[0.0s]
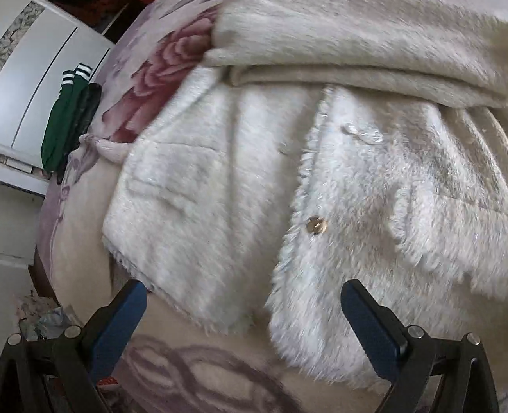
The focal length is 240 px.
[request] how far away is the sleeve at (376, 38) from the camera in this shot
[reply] roughly 16 centimeters
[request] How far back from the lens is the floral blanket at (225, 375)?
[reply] roughly 19 centimeters
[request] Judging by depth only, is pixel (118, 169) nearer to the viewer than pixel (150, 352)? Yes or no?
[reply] no
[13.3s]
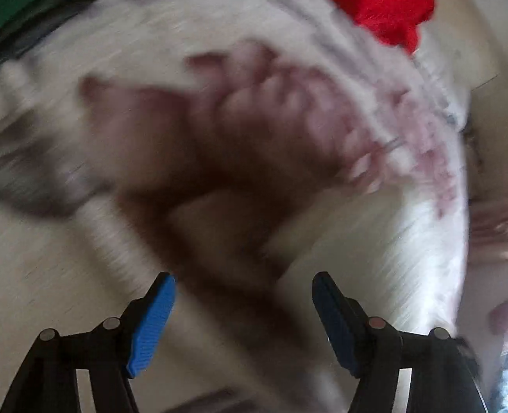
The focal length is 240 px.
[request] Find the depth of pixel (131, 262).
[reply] roughly 17 centimeters
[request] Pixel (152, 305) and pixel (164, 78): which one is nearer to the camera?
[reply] pixel (152, 305)
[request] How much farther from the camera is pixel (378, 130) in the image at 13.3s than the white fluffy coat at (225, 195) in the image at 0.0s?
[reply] 18 centimeters
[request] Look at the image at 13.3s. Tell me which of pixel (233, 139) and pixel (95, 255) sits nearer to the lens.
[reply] pixel (95, 255)
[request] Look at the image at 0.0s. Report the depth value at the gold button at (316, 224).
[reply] roughly 18 centimeters
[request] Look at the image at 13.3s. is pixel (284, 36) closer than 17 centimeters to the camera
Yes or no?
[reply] no
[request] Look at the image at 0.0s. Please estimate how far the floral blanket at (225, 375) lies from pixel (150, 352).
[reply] roughly 11 centimeters
